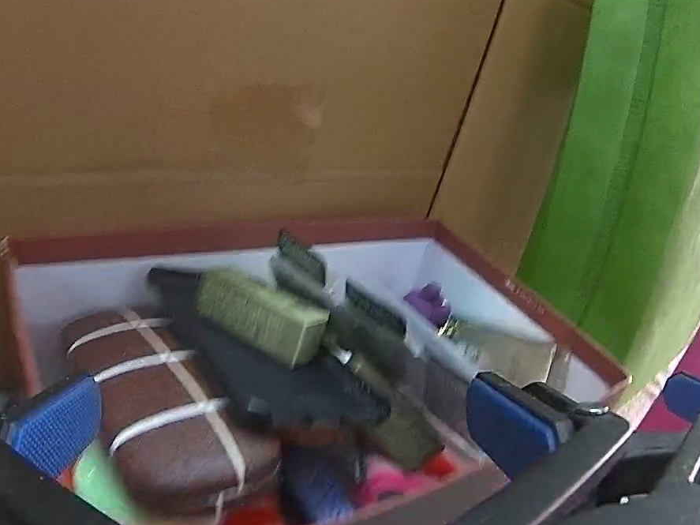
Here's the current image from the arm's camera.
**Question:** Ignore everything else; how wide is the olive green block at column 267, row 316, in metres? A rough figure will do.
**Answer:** 0.03 meters.

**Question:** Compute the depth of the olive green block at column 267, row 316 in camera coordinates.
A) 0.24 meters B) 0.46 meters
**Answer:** A

